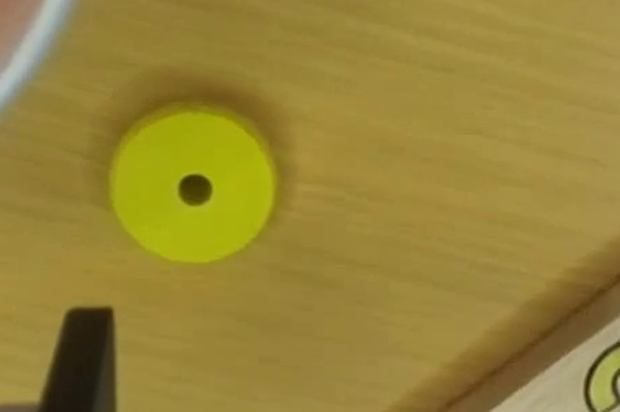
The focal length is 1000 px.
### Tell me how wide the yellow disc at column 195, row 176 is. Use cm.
3.6 centimetres

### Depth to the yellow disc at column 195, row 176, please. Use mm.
224 millimetres

